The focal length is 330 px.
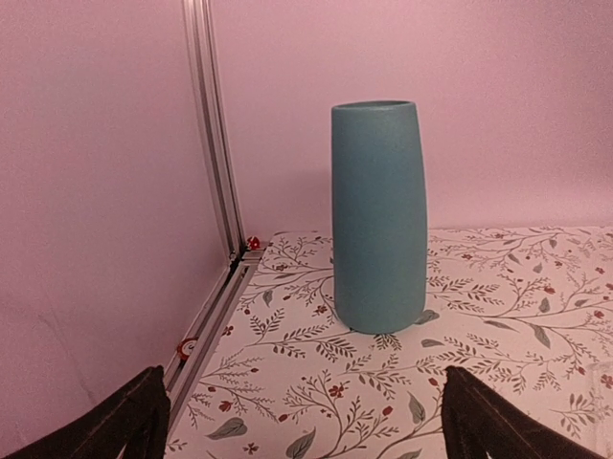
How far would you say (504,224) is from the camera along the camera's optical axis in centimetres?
48.0

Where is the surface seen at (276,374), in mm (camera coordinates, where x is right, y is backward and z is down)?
(-25, -279, 138)

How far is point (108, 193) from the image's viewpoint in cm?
27.0

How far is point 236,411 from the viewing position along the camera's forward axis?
0.243 metres

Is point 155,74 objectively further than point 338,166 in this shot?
Yes

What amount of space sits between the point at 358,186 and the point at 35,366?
29.0 cm

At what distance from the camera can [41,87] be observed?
18.0cm

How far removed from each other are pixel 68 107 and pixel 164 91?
162mm

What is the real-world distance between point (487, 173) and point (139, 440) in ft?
1.726

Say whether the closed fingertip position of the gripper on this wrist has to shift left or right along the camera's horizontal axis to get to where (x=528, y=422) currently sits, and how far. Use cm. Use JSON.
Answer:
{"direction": "right", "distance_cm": 5.4}

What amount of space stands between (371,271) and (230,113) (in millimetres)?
333

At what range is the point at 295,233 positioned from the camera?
53.6 centimetres

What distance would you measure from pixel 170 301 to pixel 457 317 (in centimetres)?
33.2

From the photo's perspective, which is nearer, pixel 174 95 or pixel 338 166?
pixel 338 166

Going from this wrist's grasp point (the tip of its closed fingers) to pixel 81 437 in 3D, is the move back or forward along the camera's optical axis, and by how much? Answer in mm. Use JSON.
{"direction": "back", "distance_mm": 43}

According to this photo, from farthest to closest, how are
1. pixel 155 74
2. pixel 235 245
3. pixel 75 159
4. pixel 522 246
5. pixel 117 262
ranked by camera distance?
pixel 235 245 > pixel 522 246 > pixel 155 74 > pixel 117 262 > pixel 75 159

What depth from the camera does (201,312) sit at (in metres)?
0.432

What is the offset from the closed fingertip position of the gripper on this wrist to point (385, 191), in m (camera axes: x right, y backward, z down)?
(0.064, -0.157, -0.078)

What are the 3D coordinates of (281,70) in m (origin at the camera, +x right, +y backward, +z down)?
(-0.033, -0.436, -0.224)

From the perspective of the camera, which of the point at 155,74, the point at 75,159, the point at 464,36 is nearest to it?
the point at 75,159

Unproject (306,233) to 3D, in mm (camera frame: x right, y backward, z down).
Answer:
(5, -532, 14)

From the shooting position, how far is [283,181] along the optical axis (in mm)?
509

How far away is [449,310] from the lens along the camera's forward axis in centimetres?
32.8

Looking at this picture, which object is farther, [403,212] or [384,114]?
[403,212]

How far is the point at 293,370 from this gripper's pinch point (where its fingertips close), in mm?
206

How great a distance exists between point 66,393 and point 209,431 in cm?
12.4

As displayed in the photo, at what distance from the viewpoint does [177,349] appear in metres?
0.368
